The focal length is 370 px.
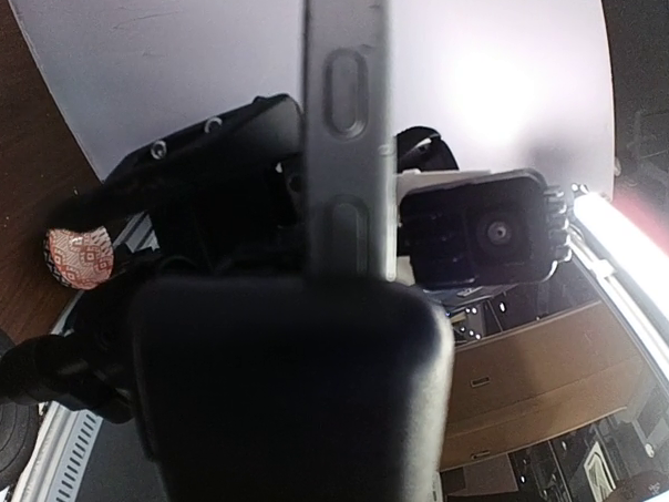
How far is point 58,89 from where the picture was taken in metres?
0.51

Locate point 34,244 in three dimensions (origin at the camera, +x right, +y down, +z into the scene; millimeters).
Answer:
(-404, -13, 392)

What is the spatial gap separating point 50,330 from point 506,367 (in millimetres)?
2816

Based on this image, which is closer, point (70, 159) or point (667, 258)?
point (667, 258)

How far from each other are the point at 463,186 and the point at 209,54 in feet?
1.82

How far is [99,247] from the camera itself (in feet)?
1.55

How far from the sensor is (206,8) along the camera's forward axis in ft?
1.56

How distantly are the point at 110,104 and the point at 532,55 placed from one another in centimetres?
73.0

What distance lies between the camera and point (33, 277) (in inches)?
14.88

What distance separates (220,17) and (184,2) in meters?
0.07

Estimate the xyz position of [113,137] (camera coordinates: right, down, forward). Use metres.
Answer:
(-0.406, -0.209, 0.584)

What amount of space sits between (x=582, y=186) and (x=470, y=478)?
4.01 metres

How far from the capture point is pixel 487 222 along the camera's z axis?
113 mm

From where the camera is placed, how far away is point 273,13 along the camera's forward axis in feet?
1.60

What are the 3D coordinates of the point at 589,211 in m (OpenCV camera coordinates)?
(0.403, -0.067, 0.494)

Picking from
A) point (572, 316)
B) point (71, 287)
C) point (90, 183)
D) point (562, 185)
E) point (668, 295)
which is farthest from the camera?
point (572, 316)

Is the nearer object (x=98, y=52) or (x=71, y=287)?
(x=71, y=287)

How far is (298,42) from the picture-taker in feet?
1.70

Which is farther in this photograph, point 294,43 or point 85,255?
point 294,43

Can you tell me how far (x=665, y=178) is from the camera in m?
1.71

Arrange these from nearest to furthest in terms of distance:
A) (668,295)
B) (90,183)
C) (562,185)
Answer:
(668,295) → (90,183) → (562,185)

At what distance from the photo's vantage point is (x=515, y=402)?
2272mm

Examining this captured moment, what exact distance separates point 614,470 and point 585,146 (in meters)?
4.13
